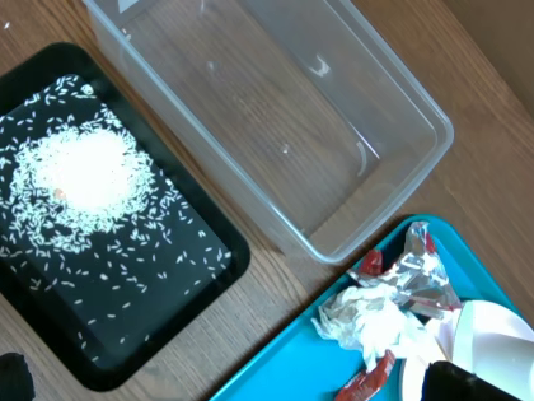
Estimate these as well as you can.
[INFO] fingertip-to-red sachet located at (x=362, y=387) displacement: 0.134 meters right, 0.247 meters down, 0.227 meters forward
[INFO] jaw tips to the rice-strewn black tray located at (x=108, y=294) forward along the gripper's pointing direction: 0.250 meters
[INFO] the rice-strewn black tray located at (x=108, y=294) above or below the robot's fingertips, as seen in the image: above
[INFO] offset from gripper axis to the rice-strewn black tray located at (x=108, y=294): 0.111 meters left, 0.152 meters down
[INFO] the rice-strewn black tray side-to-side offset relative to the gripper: 0.111 meters left
